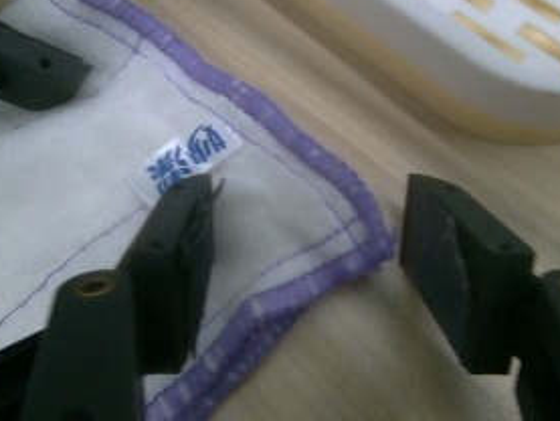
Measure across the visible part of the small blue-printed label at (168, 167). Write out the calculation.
True size ≈ 2.5 cm
Edge pixels: (134, 188), (231, 130)
Apparent size = √((231 - 134)² + (188 - 130)²) = 113 px
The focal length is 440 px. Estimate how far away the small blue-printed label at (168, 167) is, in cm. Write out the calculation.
Distance = focal length × true size / apparent size = 440 × 2.5 / 113 = 9.7 cm
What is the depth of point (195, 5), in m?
0.146
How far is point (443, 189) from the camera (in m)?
0.085
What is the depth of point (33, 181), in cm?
9.9
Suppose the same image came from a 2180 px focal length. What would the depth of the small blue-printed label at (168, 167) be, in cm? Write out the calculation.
Distance = focal length × true size / apparent size = 2180 × 2.5 / 113 = 48.2 cm
